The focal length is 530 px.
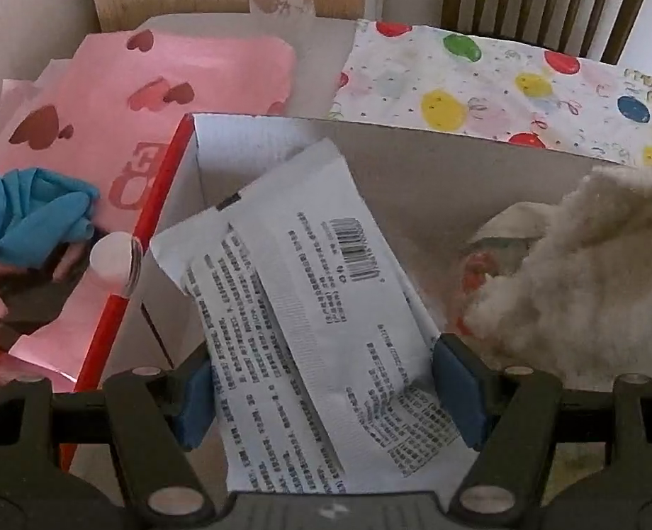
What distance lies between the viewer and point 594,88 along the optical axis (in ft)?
1.555

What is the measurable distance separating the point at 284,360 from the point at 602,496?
0.090m

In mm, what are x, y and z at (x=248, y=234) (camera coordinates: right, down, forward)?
(-23, -9, 157)

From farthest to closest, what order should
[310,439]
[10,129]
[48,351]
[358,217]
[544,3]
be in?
[544,3], [10,129], [48,351], [358,217], [310,439]

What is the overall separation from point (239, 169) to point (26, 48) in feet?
1.227

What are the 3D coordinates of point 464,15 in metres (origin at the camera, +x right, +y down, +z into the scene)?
(0.316, -0.562, 1.084)

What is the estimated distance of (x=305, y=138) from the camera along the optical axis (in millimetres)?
279

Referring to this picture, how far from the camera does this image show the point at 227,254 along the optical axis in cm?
15.3

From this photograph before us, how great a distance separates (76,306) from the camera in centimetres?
31.5

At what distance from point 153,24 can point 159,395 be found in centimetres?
54.4

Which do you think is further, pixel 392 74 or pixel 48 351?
pixel 392 74

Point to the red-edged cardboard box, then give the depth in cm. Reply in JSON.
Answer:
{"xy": [169, 200], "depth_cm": 25.1}

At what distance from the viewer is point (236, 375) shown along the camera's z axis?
0.130 m

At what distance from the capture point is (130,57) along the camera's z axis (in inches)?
17.42

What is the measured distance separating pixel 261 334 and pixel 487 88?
40.9cm

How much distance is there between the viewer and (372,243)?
160mm

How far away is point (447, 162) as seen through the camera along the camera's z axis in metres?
0.278

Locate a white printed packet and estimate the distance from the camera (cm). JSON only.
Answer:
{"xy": [310, 306], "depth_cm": 14.5}

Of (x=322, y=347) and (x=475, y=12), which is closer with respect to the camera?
(x=322, y=347)
